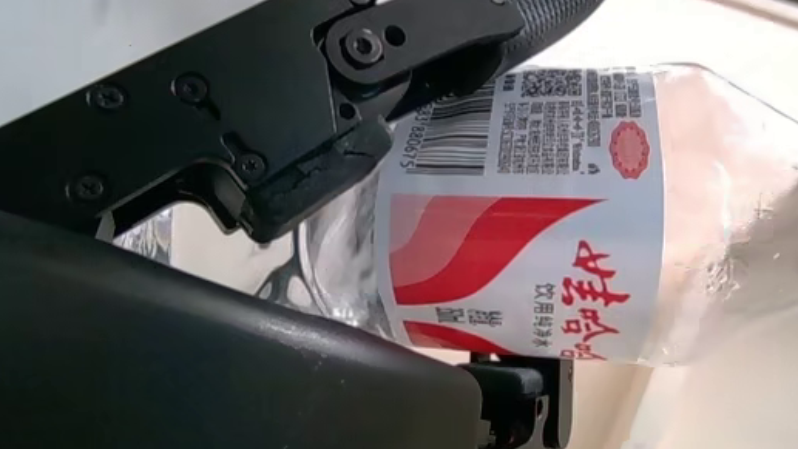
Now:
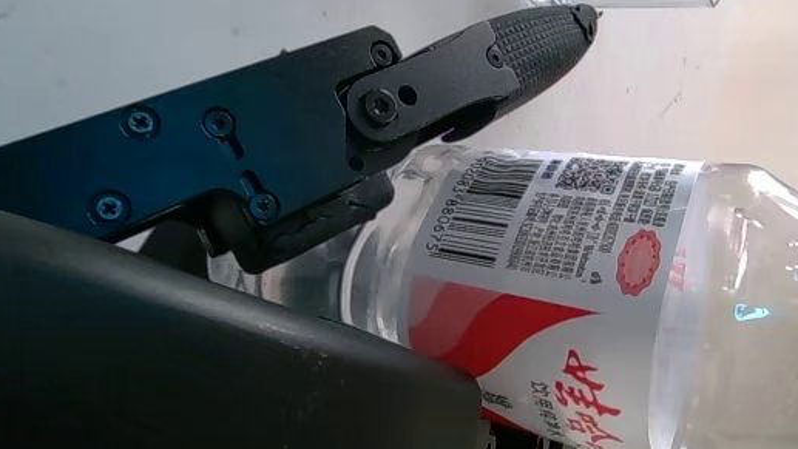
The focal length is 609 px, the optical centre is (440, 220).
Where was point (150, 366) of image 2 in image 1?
on the gripper
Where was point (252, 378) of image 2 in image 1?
on the gripper
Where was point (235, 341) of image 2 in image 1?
on the gripper
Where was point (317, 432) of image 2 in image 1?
on the gripper
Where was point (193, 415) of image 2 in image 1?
on the gripper
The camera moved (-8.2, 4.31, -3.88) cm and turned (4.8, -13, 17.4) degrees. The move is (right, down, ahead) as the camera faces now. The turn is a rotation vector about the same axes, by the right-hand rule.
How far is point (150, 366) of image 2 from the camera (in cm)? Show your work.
In image 1: it moves with the camera, so can't triangulate
Depth ≈ 5.3 cm
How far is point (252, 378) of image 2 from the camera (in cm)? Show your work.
In image 1: it moves with the camera, so can't triangulate
Depth ≈ 5.9 cm
